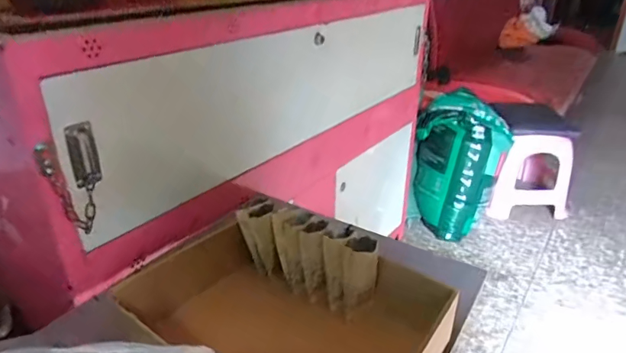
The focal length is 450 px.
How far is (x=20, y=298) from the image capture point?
2.678ft

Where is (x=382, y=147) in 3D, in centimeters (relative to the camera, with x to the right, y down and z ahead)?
(23.1, -9.6, 151.4)

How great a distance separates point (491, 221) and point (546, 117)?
75.7 cm

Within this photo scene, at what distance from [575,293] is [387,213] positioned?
659 mm

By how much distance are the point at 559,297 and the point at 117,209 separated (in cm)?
132.2

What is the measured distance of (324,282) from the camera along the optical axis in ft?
2.004

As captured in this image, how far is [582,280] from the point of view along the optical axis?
1537 mm

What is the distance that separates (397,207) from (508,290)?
0.464m

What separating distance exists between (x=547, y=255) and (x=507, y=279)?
0.853 feet

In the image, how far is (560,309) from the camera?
4.618ft

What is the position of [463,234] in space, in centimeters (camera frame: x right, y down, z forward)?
(57.6, 22.3, 173.3)

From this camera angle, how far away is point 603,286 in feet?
4.950

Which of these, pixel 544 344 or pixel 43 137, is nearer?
pixel 43 137

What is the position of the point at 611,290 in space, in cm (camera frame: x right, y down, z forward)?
(97.9, 37.5, 148.9)

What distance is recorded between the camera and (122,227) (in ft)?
3.348

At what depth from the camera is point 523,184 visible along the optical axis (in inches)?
76.01

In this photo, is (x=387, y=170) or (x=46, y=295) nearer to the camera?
(x=46, y=295)

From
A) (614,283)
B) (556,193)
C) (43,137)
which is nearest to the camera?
(43,137)

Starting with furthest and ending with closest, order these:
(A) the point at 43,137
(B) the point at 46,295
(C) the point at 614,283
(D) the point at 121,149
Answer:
(C) the point at 614,283 → (D) the point at 121,149 → (B) the point at 46,295 → (A) the point at 43,137

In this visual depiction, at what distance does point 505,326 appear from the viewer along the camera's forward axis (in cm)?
133.0

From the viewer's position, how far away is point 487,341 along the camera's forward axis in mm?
1276

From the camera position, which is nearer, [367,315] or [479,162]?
[367,315]

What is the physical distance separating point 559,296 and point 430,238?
1.526 feet
